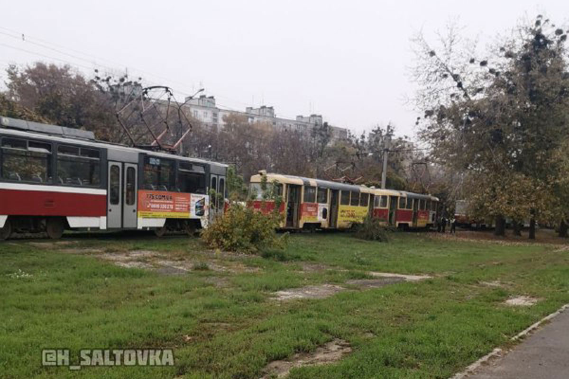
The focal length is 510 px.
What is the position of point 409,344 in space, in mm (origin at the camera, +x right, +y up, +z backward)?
(1530, -1889, -6246)

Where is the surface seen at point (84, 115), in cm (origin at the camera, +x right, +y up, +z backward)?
(-1454, 535, -3716)

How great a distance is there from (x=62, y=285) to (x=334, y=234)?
21030 millimetres

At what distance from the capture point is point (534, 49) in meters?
30.2

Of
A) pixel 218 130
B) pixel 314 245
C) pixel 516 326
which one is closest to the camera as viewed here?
pixel 516 326

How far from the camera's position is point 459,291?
1108cm

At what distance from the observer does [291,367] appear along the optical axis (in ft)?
17.4

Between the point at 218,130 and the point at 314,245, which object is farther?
the point at 218,130

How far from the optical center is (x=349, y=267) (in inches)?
562

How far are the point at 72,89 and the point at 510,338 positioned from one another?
133ft

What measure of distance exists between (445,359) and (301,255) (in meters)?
10.3

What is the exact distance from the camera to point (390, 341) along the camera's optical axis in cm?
627

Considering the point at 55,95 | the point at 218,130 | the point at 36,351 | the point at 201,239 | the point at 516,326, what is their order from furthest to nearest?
the point at 218,130 → the point at 55,95 → the point at 201,239 → the point at 516,326 → the point at 36,351

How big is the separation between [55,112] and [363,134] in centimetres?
4292

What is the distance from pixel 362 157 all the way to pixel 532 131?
111 ft

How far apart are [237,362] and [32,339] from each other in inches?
89.6

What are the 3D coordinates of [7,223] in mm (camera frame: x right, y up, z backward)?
(-7874, -963, -14547)

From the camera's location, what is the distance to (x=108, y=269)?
34.7ft

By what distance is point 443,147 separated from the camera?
32.0 m

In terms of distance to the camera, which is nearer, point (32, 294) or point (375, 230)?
point (32, 294)

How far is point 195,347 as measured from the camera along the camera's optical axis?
5.77m

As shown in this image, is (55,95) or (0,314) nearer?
(0,314)

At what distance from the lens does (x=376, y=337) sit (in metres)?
6.59
